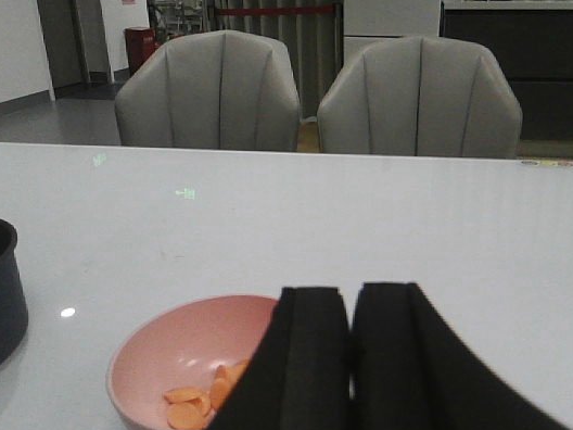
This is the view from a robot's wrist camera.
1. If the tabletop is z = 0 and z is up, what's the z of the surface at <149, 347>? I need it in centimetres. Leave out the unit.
4.4
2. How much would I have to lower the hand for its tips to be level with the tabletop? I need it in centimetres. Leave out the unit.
20.8
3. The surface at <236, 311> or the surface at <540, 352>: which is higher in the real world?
surface at <236, 311>
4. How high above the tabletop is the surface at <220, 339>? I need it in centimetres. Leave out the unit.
2.8
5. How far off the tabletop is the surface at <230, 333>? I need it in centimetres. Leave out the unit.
3.1
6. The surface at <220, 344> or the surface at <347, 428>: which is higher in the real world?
surface at <347, 428>
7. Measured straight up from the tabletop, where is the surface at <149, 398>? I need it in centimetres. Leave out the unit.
1.8
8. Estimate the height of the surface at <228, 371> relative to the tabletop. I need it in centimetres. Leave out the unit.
1.6
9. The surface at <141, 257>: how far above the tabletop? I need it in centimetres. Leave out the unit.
0.0
